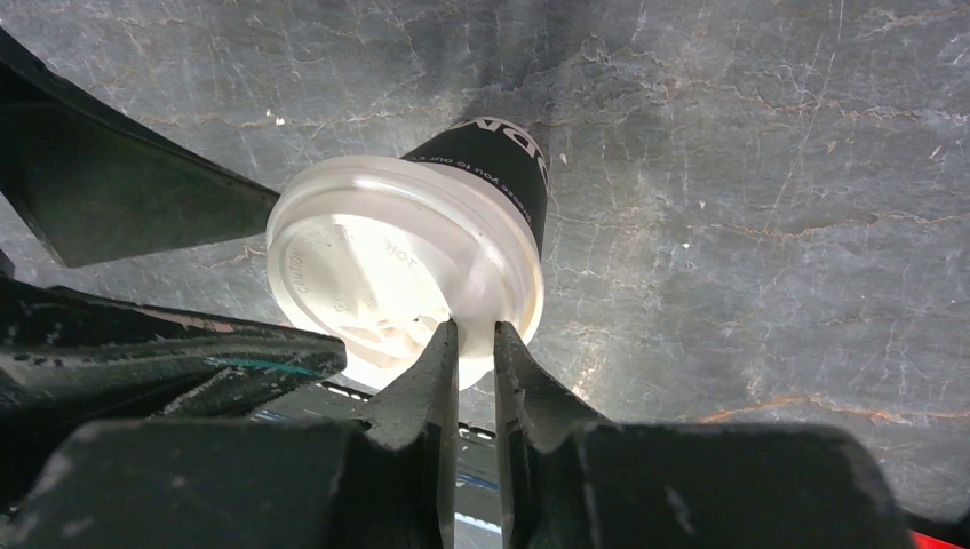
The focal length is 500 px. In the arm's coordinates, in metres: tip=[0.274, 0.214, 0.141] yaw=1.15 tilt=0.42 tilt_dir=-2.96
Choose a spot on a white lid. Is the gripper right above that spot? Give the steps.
White lid: at (402, 243)
Where the gripper would land: (542, 179)
Offset right in the image ≈ -0.021 m
Offset up in the image ≈ 0.029 m (measured in the arm's xy plane; from this camera angle, the point appears below the landing spot)
Image right, in the arm's axes = (cos(yaw), sin(yaw)) = (cos(1.15), sin(1.15)) = (0.408, 0.913)
Image up, in the arm's axes = (-sin(yaw), cos(yaw)) = (-0.913, 0.408)
Move = offset right × image right + offset up × image up = -0.021 × (0.408, 0.913) + 0.029 × (-0.913, 0.408) = (-0.035, -0.007) m
New position = tip + move = (0.274, 0.214) + (-0.035, -0.007) = (0.239, 0.207) m
Length of the move = √((-0.035)² + (-0.007)²) = 0.036 m
Lined up (within 0.02 m)? 0.036 ≥ 0.02, so no
